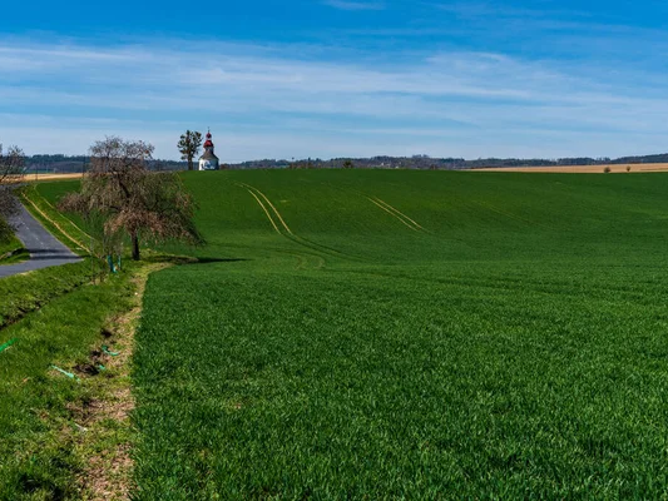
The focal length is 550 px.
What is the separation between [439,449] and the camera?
27.1 ft

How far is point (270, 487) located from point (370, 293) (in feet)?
62.8

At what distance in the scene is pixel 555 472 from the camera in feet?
24.5

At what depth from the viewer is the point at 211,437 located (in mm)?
8905

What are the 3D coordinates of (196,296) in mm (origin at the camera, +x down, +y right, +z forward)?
(2117, -6373, 25241)

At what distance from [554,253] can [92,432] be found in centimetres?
5016

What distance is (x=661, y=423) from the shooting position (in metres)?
9.04

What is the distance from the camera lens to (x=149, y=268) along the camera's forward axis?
145 feet

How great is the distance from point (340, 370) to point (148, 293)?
1697 centimetres

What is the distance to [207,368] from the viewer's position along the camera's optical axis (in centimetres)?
1303

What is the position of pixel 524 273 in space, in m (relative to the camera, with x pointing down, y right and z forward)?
(1.43, 11.75, 33.62)

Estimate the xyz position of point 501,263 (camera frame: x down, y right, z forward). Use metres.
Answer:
(1.03, 13.03, 42.27)

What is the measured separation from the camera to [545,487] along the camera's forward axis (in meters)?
7.01

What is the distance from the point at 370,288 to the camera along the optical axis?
28.2m

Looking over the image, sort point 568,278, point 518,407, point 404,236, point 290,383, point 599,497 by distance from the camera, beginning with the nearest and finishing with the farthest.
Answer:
point 599,497 < point 518,407 < point 290,383 < point 568,278 < point 404,236

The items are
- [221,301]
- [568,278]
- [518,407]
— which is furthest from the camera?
[568,278]

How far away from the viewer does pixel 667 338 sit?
605 inches

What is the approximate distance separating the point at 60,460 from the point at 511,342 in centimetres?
1174

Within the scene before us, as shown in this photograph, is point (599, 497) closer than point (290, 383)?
Yes

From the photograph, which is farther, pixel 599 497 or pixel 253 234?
pixel 253 234

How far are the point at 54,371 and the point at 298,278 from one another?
2108cm

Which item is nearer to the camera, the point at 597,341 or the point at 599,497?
the point at 599,497

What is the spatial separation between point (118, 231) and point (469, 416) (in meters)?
39.3
